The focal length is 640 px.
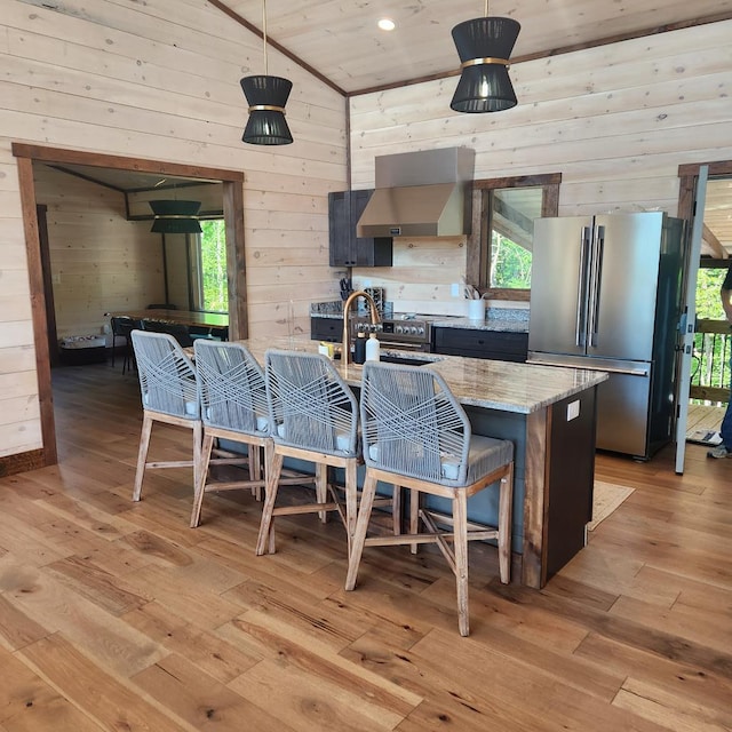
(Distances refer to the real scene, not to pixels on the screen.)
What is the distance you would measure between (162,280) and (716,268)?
7699 mm

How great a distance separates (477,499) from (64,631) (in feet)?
6.04

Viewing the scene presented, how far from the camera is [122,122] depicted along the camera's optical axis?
15.2 ft

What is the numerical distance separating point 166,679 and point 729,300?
166 inches

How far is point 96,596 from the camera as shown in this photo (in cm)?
275

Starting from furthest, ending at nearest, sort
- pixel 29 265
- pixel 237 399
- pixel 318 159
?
pixel 318 159, pixel 29 265, pixel 237 399

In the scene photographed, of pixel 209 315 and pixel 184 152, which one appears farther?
pixel 209 315

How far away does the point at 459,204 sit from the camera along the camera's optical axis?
217 inches

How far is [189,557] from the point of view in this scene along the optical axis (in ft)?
10.2

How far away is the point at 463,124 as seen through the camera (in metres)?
5.62

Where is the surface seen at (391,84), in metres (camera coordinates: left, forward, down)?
(-0.24, 6.00, -2.65)

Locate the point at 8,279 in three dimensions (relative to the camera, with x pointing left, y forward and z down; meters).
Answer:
(2.32, 4.15, -0.56)

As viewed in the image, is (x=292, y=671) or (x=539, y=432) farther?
(x=539, y=432)

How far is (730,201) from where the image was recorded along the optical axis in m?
5.98

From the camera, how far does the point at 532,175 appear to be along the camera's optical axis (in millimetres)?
5281

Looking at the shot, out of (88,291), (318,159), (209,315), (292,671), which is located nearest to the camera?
(292,671)

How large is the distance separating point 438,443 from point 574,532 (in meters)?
1.06

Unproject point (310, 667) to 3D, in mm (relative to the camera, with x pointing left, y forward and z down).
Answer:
(196, 2260, 1065)

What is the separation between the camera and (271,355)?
2.84 meters

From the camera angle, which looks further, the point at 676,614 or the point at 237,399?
the point at 237,399

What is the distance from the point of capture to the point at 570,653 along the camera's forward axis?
2.33 m

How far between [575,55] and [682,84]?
851mm

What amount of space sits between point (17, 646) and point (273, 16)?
4825 millimetres
